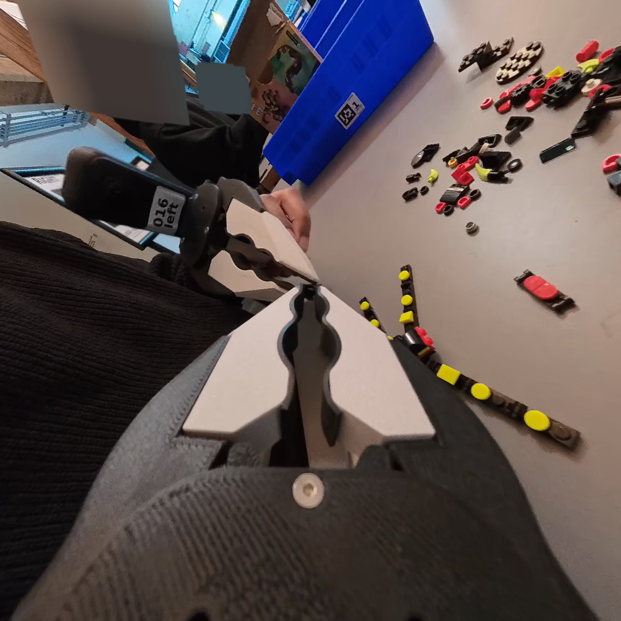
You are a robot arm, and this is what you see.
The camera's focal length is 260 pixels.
which nearer the spot at pixel 582,535 vs the spot at pixel 82,362 = the spot at pixel 582,535
farther one between the spot at pixel 354,90 and the spot at pixel 485,137 = the spot at pixel 354,90
lens-to-spot at pixel 53,178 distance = 715 mm
the spot at pixel 436,88 distance from lens = 306 mm
the spot at pixel 179,262 depth (from camera) = 396 mm
the spot at pixel 179,262 distance from the spot at pixel 436,88 = 404 mm
